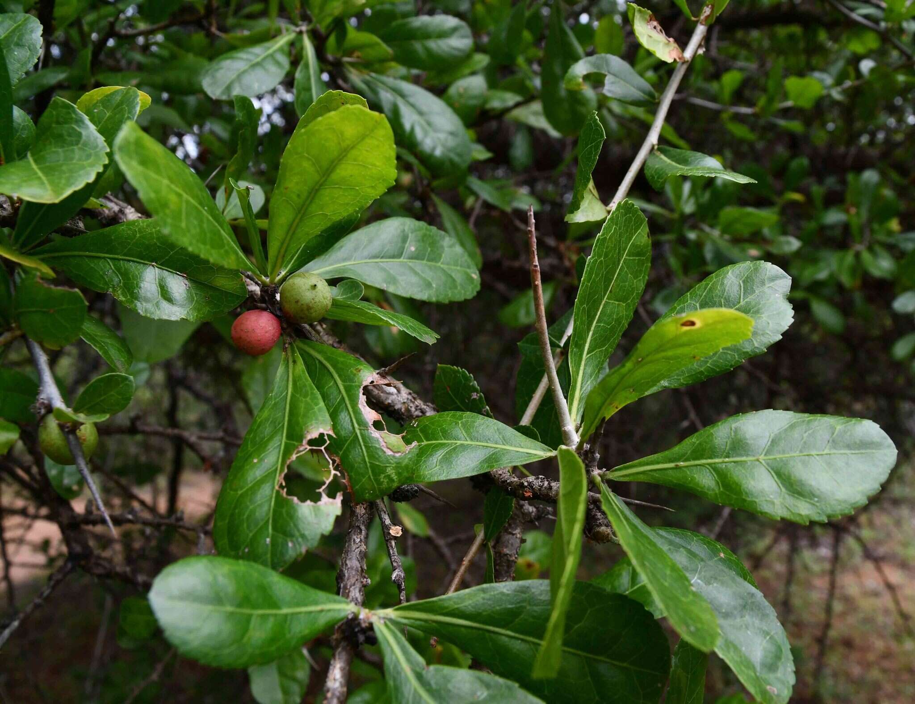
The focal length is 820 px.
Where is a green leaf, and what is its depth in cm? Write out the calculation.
Pixel: (777, 465)
Edge pixels: (609, 474), (895, 463)
Apparent span = √((895 − 609)² + (474 − 463)²) = 286 px
Actual span ≈ 5.7 cm
Depth = focal length × actual span / apparent span = 820 × 5.7 / 286 = 16.3 cm
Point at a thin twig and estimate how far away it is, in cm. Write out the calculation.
Pixel: (545, 336)
Edge pixels: (529, 206), (567, 445)
Apparent span = √((567 − 529)² + (445 − 206)²) = 242 px
Actual span ≈ 4.9 cm
Depth = focal length × actual span / apparent span = 820 × 4.9 / 242 = 16.6 cm
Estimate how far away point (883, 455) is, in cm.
15.8
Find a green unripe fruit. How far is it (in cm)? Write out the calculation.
Pixel: (60, 441)
Edge pixels: (39, 439), (98, 443)
Apparent span = √((98 − 39)² + (443 − 439)²) = 59 px
Actual span ≈ 1.4 cm
Depth = focal length × actual span / apparent span = 820 × 1.4 / 59 = 19.5 cm
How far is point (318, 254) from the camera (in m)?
0.19
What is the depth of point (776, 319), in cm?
17.7
